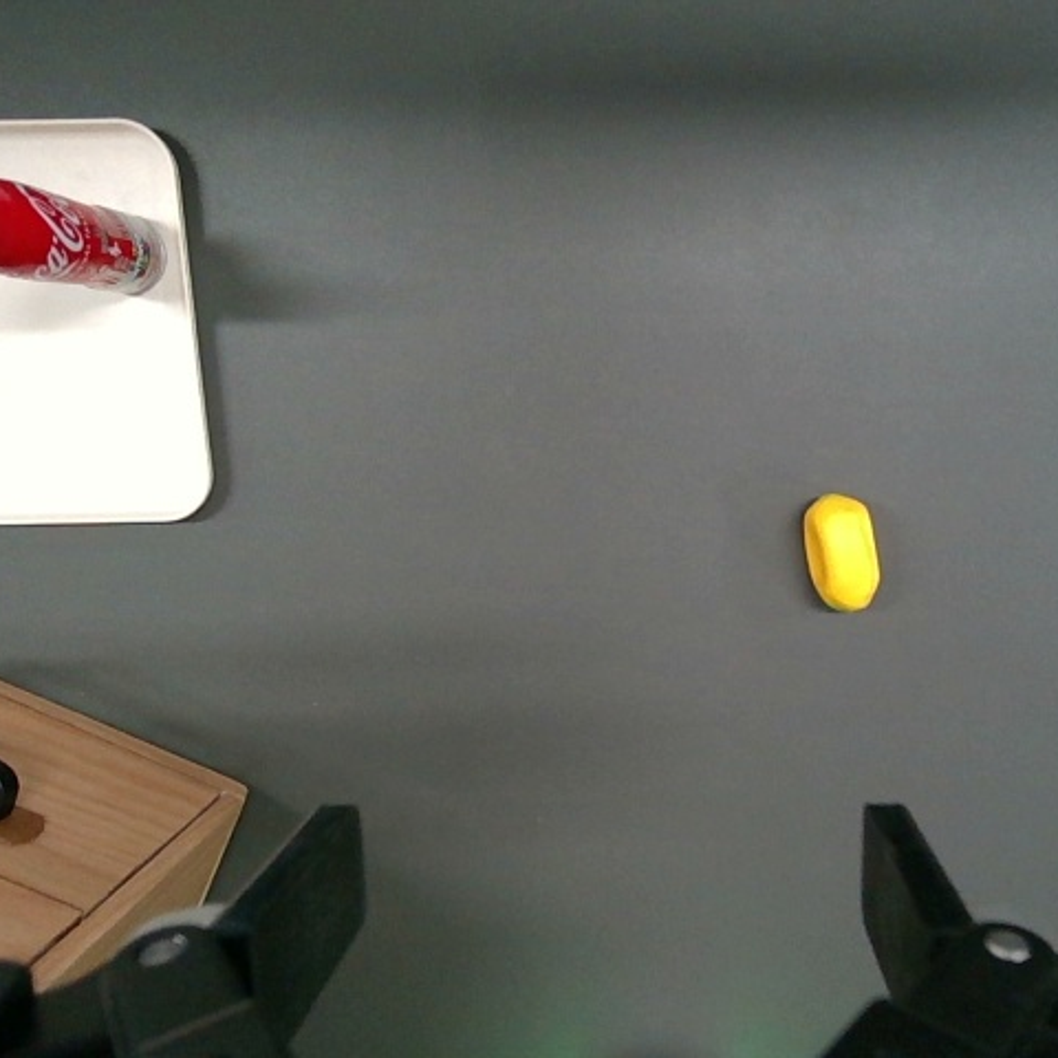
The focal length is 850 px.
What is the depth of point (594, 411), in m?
0.592
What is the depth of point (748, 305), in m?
0.580
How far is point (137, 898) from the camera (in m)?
0.500
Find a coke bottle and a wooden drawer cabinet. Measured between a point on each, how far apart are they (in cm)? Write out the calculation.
Coke bottle: pixel (45, 236), depth ≈ 46.3 cm
Wooden drawer cabinet: pixel (73, 818), depth ≈ 53.1 cm
Offset in the image plane ≈ 34.6 cm
Depth offset = 53.1 − 46.3 = 6.8 cm
Straight-line distance = √(offset in the image plane² + depth offset²) = √(34.6² + 6.8²) = 35.3 cm
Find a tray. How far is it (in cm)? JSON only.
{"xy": [62, 419], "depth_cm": 59.0}
